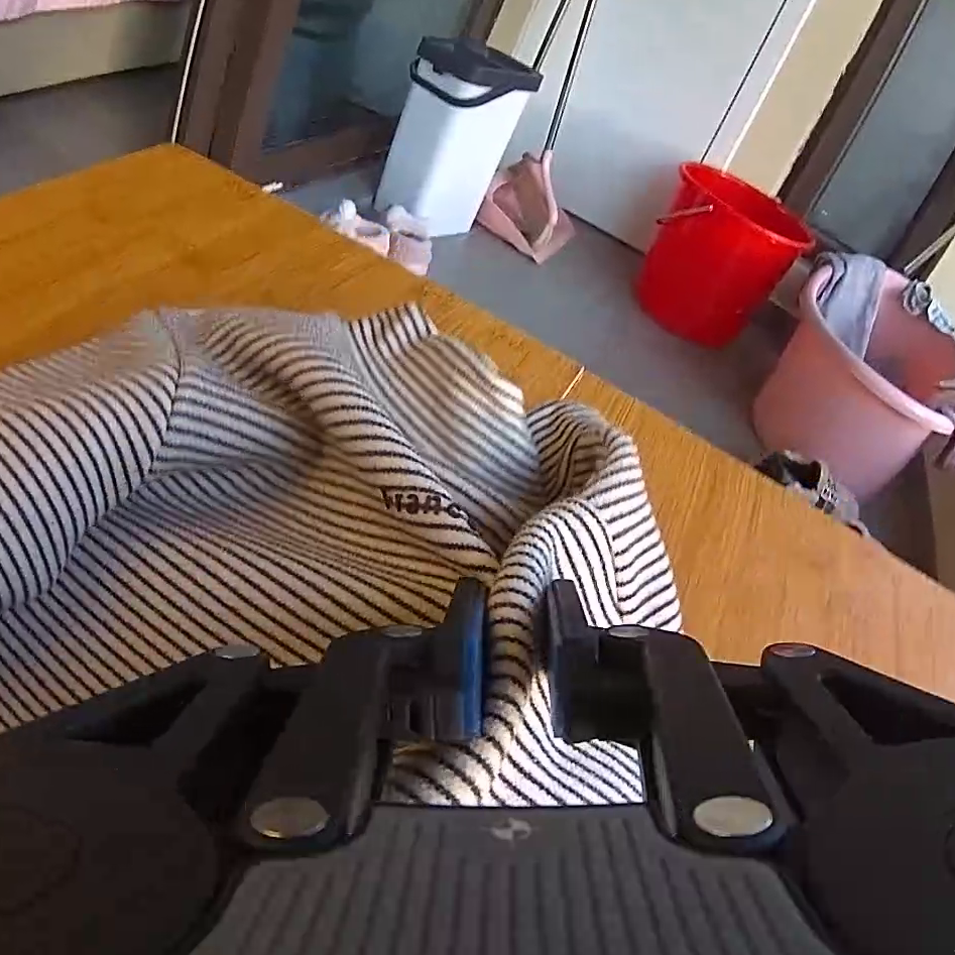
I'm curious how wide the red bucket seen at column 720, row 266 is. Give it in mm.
292 millimetres
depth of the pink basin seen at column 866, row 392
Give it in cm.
122.0 centimetres
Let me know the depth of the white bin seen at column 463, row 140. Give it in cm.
139.9 centimetres
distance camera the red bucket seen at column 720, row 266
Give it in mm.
1530 millimetres
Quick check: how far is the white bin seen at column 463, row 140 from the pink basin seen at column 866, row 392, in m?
0.896 metres
